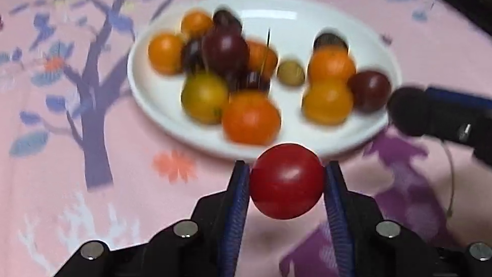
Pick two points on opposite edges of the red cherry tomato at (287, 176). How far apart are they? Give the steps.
Physical span: about 3.0 cm
Endpoints: (287, 143), (287, 219)
Apparent span = 219 - 143 = 76 px
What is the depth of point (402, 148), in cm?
25.6
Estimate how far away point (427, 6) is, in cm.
47.6
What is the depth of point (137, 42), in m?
0.271
